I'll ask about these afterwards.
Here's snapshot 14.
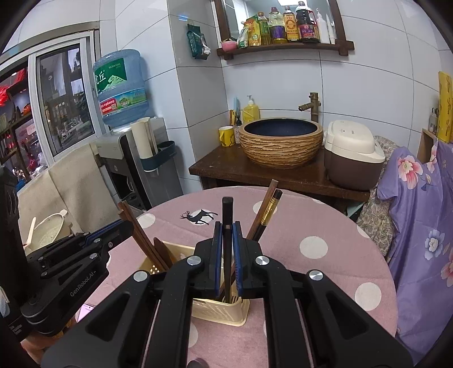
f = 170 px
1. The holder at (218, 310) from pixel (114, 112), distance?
845 mm.
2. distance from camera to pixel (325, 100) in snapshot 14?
759 mm.
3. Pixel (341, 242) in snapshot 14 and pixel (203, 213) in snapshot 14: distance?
398 mm.
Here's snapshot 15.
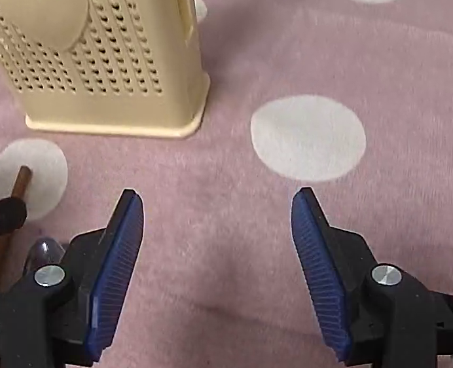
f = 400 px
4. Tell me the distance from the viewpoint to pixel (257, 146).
240 mm.
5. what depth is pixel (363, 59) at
275 mm.
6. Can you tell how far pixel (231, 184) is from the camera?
228 mm.
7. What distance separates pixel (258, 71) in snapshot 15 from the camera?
279 mm.
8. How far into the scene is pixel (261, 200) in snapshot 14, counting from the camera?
533 mm.
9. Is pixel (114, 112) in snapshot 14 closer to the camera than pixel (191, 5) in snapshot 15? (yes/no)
No.
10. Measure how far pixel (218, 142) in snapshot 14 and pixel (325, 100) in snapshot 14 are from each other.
666 mm.
